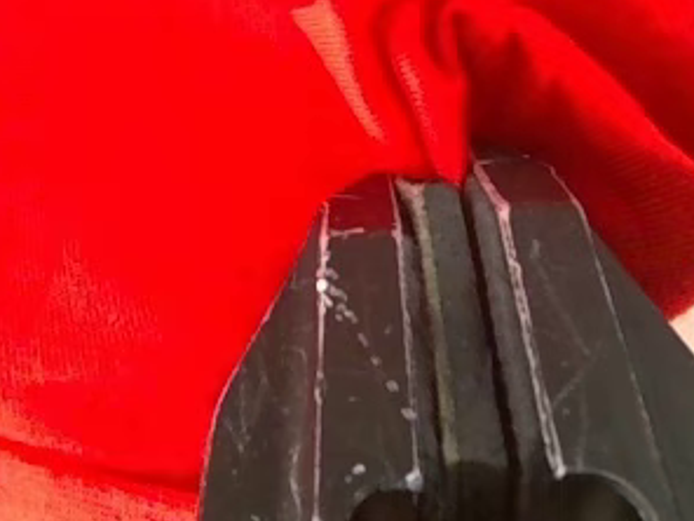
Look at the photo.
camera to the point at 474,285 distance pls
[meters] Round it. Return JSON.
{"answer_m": 0.07}

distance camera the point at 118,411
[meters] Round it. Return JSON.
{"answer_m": 0.10}

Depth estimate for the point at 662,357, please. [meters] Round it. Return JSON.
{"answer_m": 0.06}

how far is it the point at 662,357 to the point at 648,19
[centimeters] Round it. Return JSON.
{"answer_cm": 4}

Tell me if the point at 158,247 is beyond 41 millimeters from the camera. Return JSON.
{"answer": true}

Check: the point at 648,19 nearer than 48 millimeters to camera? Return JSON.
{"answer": false}

